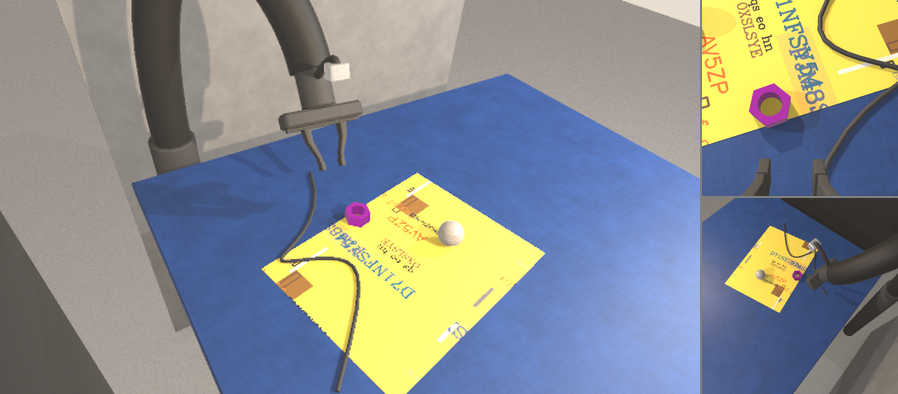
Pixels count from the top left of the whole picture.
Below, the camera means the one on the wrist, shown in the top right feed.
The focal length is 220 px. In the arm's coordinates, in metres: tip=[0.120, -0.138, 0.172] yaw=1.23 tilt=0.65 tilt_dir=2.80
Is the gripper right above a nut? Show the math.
Nut: at (764, 95)
Where the gripper would land if lowered vertically: (791, 167)
Gap right in the image ≈ -0.029 m
Gap up in the image ≈ 0.072 m
Image right, in the arm's axes = (cos(yaw), sin(yaw)) = (cos(1.23), sin(1.23)) = (0.334, 0.942)
Image up, in the arm's axes = (-sin(yaw), cos(yaw)) = (-0.942, 0.334)
Move = gap right × image right + gap up × image up = -0.029 × (0.334, 0.942) + 0.072 × (-0.942, 0.334) = (-0.078, -0.003) m
New position = tip + move = (0.120, -0.138) + (-0.078, -0.003) = (0.042, -0.141) m
Distance to move = √((-0.078)² + (-0.003)²) = 0.078 m
Lined up (within 0.02 m)? 0.078 ≥ 0.02, so no
